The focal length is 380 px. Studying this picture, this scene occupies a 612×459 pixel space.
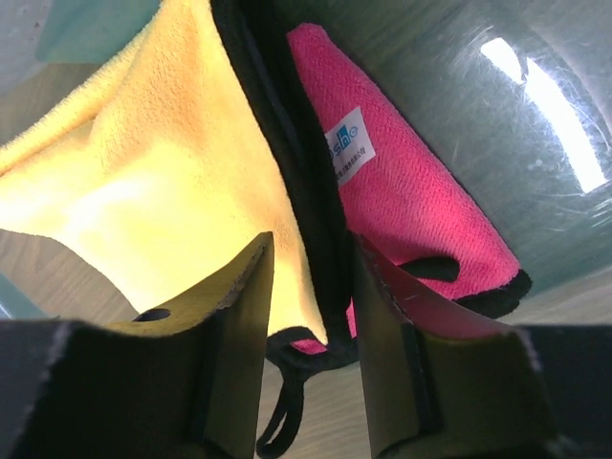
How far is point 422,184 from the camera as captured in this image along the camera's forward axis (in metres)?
0.156

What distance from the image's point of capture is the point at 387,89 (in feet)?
0.495

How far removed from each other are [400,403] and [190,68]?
135mm

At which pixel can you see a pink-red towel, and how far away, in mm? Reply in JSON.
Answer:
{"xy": [411, 191], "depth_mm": 158}

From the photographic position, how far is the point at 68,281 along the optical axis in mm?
263

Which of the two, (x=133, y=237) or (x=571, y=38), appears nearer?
(x=571, y=38)

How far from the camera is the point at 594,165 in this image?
144mm

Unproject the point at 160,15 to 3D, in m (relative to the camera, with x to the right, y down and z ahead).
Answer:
(-0.056, -0.080, 0.137)

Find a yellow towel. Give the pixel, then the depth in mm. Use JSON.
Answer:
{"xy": [143, 172], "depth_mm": 157}

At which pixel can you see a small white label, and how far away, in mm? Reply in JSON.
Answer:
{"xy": [349, 143], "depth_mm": 155}

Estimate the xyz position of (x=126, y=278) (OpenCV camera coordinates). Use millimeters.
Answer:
(-91, 23, 185)

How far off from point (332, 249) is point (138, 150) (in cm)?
8.7

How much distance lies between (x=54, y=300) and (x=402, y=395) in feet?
0.964

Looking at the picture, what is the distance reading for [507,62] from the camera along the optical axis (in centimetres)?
13.7

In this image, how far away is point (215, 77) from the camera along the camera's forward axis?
0.144 m

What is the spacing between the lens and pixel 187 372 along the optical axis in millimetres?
61

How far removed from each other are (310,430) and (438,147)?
0.716 feet

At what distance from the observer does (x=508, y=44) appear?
13.4 centimetres

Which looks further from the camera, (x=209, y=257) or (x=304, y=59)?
(x=209, y=257)
